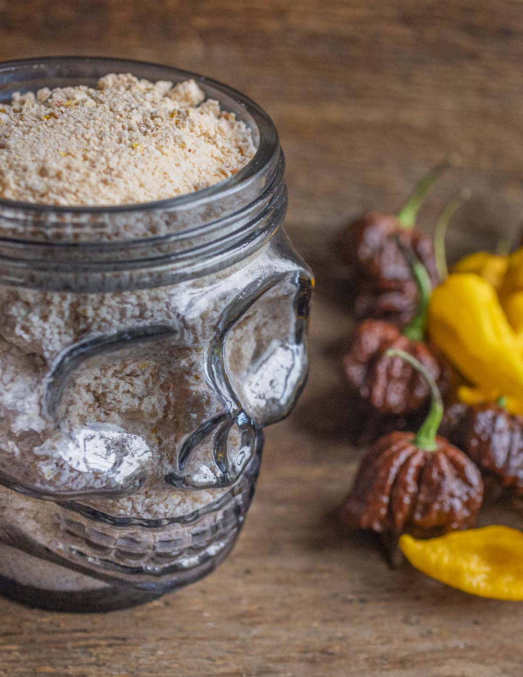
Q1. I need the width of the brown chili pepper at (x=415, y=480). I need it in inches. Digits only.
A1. 1.3

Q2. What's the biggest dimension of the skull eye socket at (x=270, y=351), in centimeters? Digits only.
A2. 2.9

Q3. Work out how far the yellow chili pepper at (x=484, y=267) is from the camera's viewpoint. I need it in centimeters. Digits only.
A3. 29.0

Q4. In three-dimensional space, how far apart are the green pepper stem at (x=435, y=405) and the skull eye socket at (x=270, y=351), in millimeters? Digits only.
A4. 44

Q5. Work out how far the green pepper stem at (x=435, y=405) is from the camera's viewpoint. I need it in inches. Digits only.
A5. 8.8

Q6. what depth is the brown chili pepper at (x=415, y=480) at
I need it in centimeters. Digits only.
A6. 22.2

